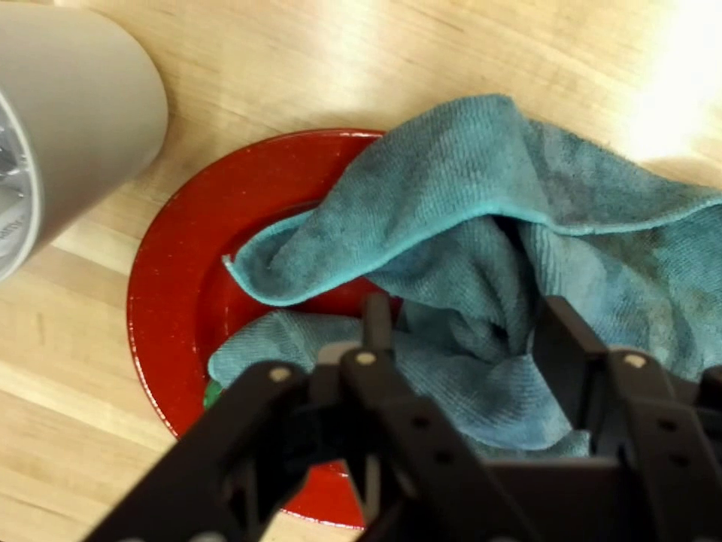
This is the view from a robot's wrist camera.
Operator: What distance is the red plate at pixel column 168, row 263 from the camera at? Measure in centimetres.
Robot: 29.6 centimetres
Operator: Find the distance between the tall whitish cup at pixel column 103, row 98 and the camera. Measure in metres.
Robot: 0.214 metres
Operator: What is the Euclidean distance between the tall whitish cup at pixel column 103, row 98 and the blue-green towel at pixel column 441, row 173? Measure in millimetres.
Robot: 133 millimetres
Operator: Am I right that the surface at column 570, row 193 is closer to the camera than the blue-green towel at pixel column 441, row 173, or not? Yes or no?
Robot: no
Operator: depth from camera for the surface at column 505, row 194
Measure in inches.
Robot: 7.7 inches
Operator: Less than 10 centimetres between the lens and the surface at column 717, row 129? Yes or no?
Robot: no
